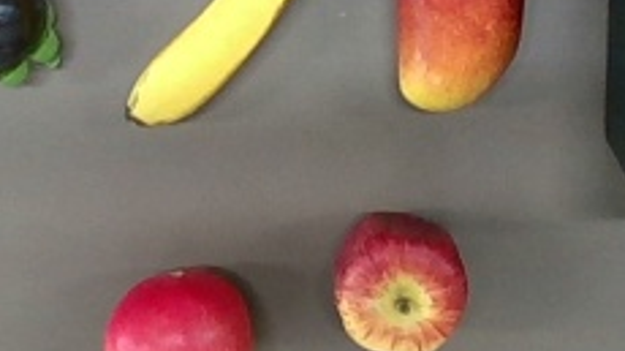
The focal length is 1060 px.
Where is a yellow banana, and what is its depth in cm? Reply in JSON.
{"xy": [202, 58], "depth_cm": 52.1}
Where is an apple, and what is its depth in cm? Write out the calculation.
Location: (400, 287)
Edges: (335, 285), (466, 285)
Size in pixels = 466 - 335 = 131 px
Real size ~ 6.4 cm
Distance = focal length * real size / size in pixels = 1060 * 6.4 / 131 = 51.8 cm
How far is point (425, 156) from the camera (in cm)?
56.3
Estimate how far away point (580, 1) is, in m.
0.550
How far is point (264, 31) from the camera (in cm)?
52.3
